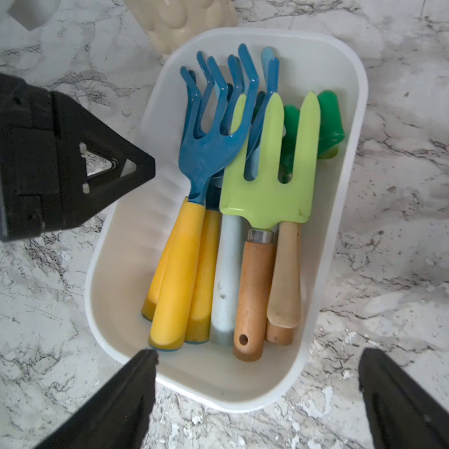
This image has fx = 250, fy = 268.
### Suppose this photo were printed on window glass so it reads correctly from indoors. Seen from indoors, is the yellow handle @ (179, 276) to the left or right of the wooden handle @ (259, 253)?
left

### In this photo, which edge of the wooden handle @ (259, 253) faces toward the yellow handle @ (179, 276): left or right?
left

